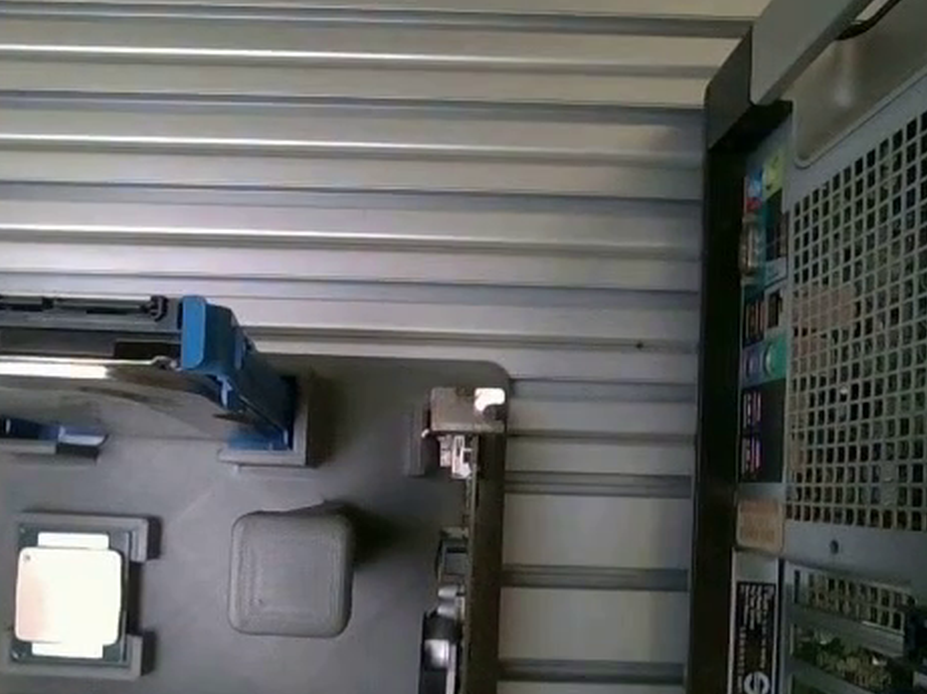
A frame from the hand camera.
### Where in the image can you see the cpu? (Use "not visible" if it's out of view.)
(x=73, y=592)

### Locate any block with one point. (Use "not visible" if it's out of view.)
(x=290, y=572)

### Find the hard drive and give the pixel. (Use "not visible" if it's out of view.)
(x=51, y=361)

